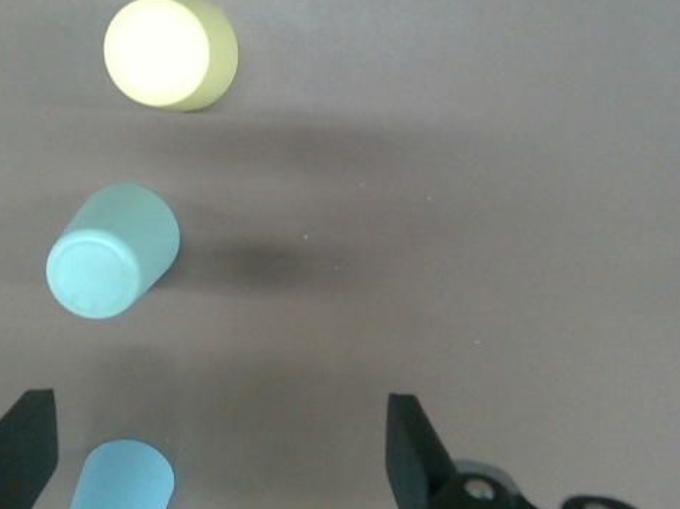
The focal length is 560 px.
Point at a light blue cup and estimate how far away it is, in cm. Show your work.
Pixel: (121, 242)
Opposite edges: (76, 216), (148, 288)
Span in the image = √((148 − 76)² + (288 − 216)²) = 102 px
Actual span ≈ 6.3 cm
Depth = focal length × actual span ÷ span in the image = 560 × 6.3 ÷ 102 = 34.6 cm
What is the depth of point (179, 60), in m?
0.295
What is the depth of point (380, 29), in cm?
36.8
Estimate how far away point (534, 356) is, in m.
0.424
